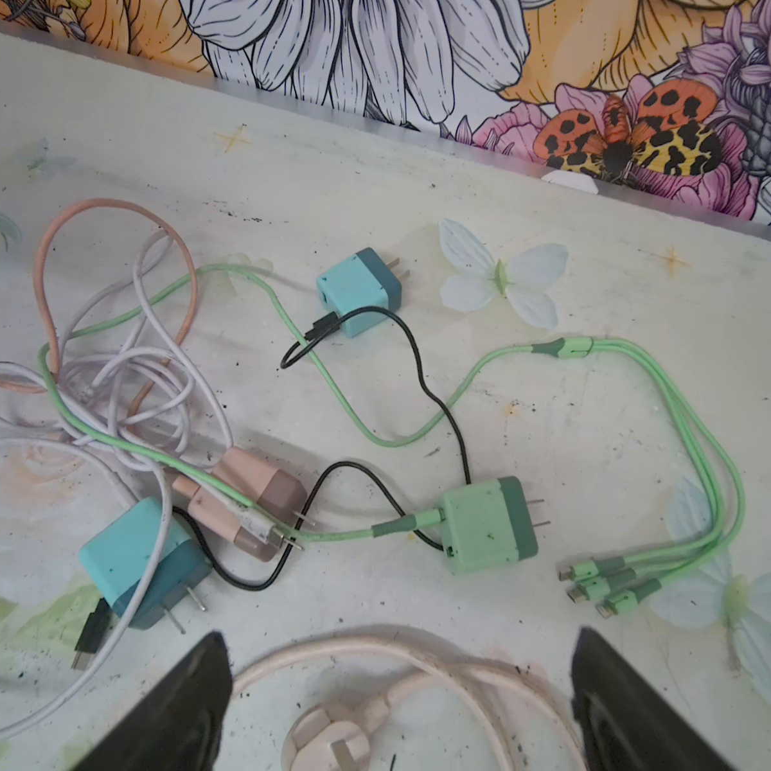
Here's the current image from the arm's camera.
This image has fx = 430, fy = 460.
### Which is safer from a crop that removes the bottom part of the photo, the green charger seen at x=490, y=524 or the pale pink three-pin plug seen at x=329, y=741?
the green charger

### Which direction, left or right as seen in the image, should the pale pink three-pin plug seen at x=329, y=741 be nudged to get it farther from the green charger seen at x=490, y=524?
left

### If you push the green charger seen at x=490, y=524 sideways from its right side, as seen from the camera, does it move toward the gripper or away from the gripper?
toward the gripper

